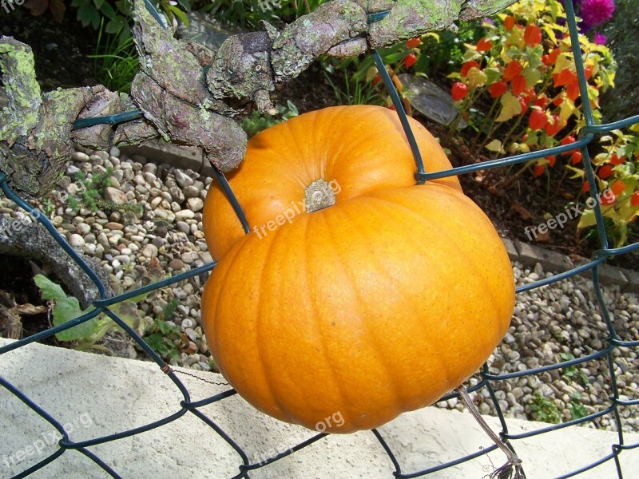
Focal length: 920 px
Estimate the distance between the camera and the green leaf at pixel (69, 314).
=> 65.3 centimeters
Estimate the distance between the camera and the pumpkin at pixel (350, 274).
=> 43.5 centimeters
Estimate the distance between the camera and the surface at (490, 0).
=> 39.5 centimeters
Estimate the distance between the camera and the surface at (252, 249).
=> 45.3 centimeters
